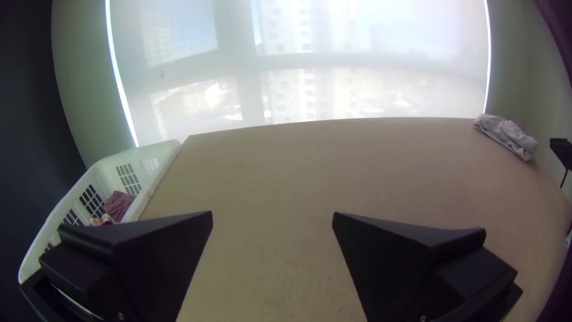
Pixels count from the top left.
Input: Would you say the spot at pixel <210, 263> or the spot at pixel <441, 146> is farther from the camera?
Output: The spot at pixel <441, 146>
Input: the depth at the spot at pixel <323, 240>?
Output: 0.234 m
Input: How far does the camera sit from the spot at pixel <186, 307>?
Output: 0.167 m
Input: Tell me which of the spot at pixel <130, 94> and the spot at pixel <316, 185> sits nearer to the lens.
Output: The spot at pixel <316, 185>
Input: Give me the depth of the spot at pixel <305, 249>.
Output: 0.226 m
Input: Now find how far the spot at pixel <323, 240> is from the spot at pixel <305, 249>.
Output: 0.025 m
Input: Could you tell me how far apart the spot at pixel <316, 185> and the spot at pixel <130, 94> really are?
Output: 0.846 m
